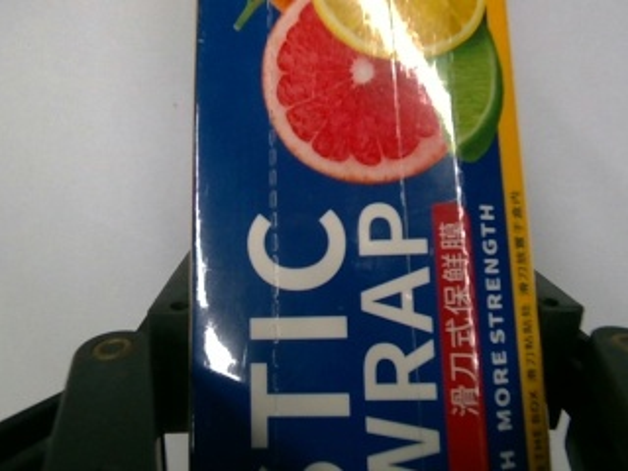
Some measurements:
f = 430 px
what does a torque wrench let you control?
how tightly a bolt is turned
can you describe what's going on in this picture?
a shiny, mostly blue package with fruit pictures and big white letters is right in front of the camera, between two black gripper fingers. the surface behind it is plain and pale, and light is glaring off the package.
Of pixel (152, 148) and the box at (352, 246), which sits deeper in the scene?
pixel (152, 148)
For this image, is the camera closer to pixel (154, 332) or not, when compared with pixel (601, 240)?
yes
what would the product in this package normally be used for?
covering food to keep it fresh
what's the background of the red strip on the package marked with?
white chinese characters
Between pixel (8, 210) and the box at (352, 246), what's the distance in mm?
114 millimetres
I want to know how far pixel (309, 246) is from pixel (154, 332). Give it in mm.
31 millimetres
